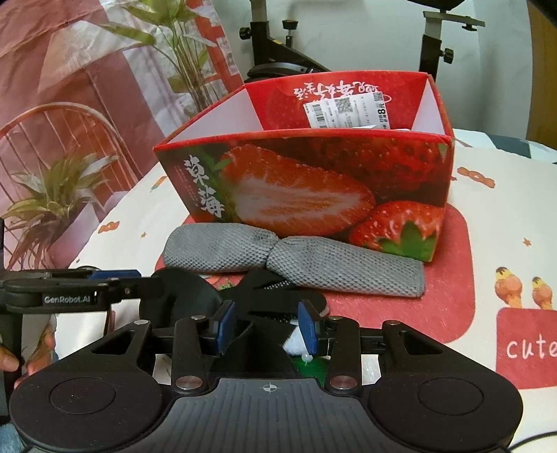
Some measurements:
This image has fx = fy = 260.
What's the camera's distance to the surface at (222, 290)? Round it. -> 25 cm
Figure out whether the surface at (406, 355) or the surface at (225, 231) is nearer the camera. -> the surface at (406, 355)
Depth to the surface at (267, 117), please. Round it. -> 44 cm
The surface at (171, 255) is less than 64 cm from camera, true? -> yep
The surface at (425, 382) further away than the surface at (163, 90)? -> nope
